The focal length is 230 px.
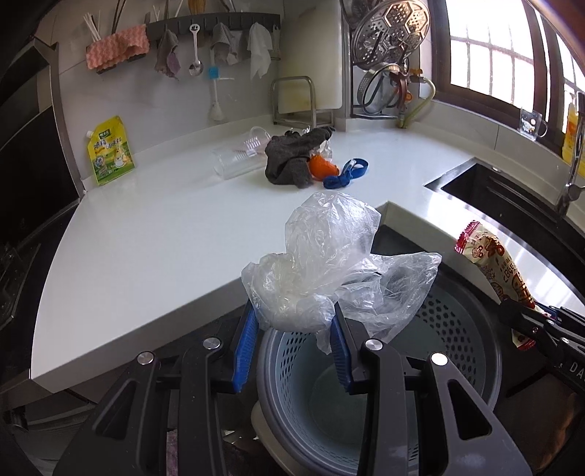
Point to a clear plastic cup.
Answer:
(237, 161)

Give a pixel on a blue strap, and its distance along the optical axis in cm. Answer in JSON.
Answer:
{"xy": [345, 174], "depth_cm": 28.8}

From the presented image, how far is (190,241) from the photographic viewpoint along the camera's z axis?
0.220 meters

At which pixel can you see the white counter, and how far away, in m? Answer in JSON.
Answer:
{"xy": [154, 234], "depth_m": 0.234}

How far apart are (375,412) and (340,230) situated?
8.3cm

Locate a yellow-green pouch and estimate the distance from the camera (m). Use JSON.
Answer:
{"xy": [109, 150], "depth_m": 0.424}

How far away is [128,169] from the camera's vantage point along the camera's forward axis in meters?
0.480

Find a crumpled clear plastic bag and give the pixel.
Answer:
(329, 263)

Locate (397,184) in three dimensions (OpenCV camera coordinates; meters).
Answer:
(0.156, -0.089, 0.300)

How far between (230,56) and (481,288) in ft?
2.567

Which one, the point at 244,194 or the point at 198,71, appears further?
the point at 198,71

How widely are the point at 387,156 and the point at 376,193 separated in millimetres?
186

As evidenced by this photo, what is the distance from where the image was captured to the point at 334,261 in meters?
0.106

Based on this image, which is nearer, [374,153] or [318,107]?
[374,153]

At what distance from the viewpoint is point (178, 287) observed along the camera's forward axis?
0.562ft

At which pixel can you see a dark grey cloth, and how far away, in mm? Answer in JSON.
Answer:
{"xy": [292, 157], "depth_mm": 290}

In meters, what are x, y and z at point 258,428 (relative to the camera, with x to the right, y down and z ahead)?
(-0.063, 0.342, 0.311)

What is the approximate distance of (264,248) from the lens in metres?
0.204

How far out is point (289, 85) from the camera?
0.559 metres

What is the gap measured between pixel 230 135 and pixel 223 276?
23.43 inches

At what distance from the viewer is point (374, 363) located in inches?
2.69

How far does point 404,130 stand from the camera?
0.646 meters

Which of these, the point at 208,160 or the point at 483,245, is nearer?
the point at 483,245
